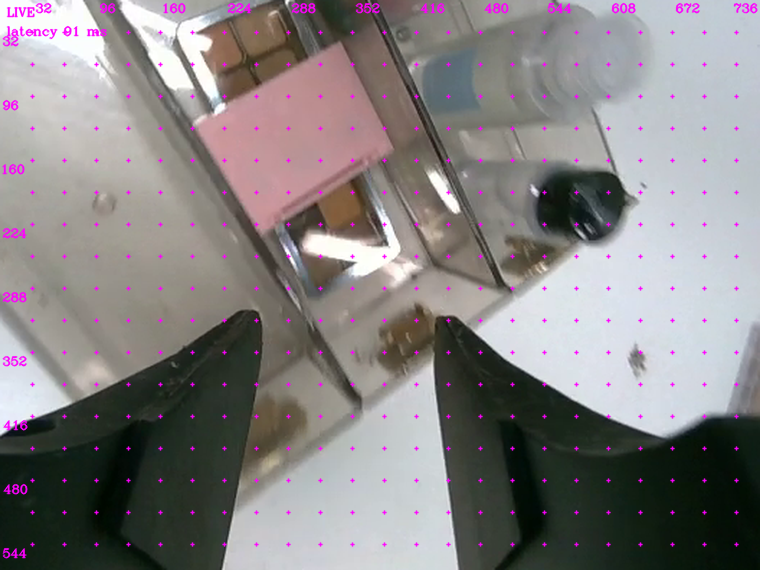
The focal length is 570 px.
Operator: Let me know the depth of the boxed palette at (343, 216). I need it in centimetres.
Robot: Around 26.6 centimetres.
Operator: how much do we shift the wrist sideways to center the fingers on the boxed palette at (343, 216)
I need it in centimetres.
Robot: Roughly 0.6 centimetres to the left.
